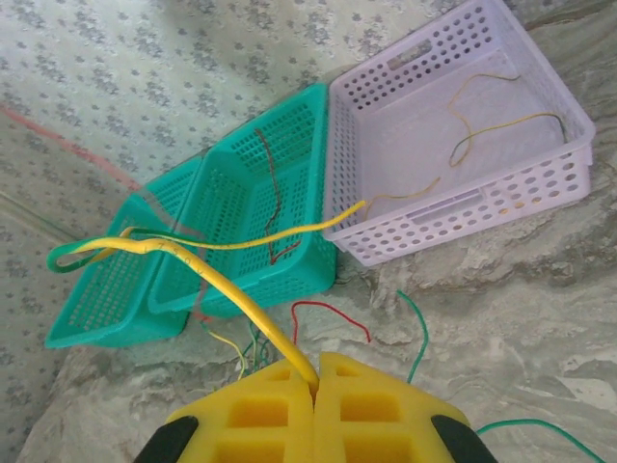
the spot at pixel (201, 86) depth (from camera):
635 millimeters
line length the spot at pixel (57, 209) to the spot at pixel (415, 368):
898 millimeters
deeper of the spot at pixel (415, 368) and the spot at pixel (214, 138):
The spot at pixel (214, 138)
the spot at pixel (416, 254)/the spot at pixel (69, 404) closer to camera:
The spot at pixel (416, 254)
